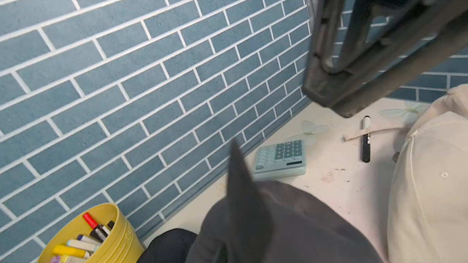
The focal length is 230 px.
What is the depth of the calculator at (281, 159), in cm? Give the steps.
Physical span ≈ 11.6 cm
Endpoints: (255, 163), (305, 156)
Span in pixels = √((305 − 255)² + (163 − 156)²) = 50 px
Distance from the camera = focal length × physical span / span in pixels = 230 × 11.6 / 50 = 53.4 cm
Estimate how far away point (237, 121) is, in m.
0.652
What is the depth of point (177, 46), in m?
0.516
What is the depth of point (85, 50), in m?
0.419
